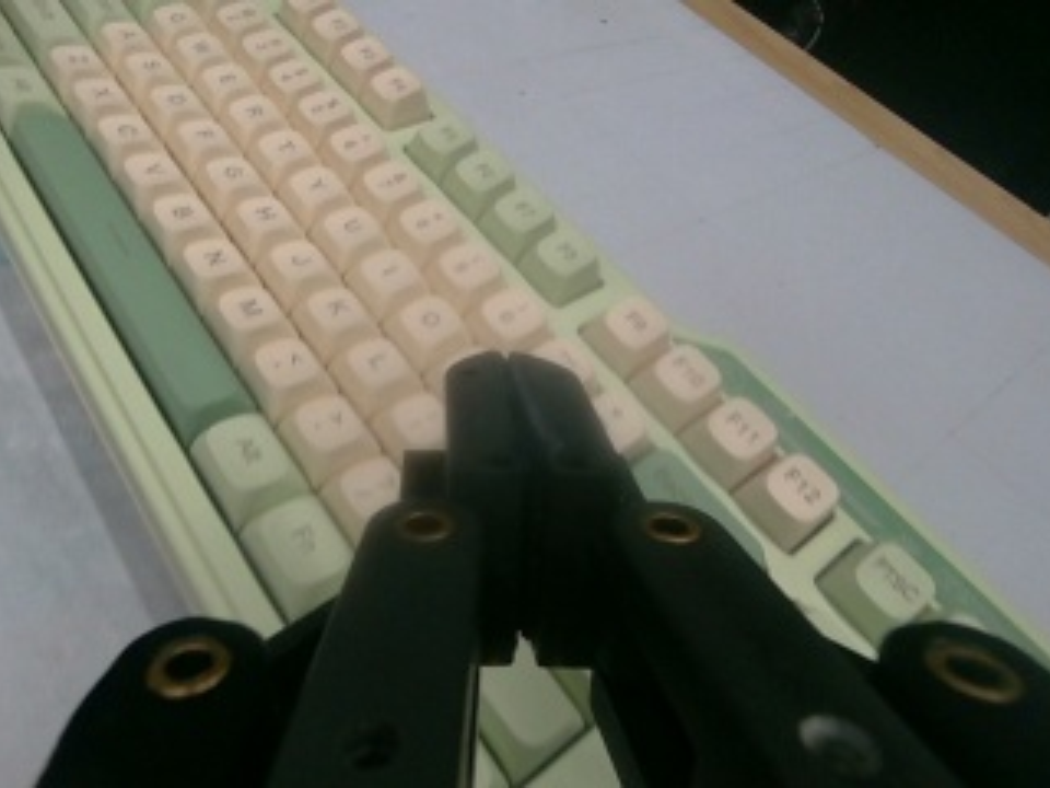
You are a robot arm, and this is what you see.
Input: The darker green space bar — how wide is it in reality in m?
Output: 0.016 m
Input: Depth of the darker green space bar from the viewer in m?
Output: 0.157 m
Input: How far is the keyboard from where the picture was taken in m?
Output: 0.191 m
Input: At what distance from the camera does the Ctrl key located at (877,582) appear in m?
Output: 0.153 m
